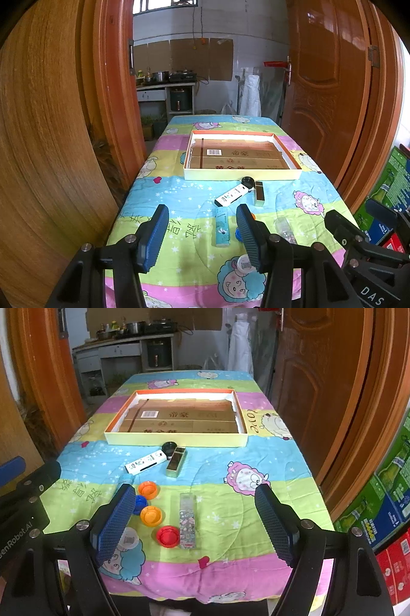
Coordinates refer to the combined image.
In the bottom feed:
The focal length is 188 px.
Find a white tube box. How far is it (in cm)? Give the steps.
Position in the image: (146, 465)
Endpoints: (126, 471), (165, 454)
Span in the image = √((165 − 126)² + (471 − 454)²) = 43 px
True span ≈ 7.7 cm
Distance = focal length × true span / span in the image = 188 × 7.7 / 43 = 33.7 cm
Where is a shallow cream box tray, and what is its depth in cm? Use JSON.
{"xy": [175, 439], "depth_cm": 36.0}
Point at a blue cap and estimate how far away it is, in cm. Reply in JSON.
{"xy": [140, 500], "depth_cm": 25.3}
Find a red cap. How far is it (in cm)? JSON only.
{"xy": [167, 535], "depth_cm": 21.9}
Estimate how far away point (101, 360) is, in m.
1.73
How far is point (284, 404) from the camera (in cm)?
105.3
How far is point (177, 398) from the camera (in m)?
0.55
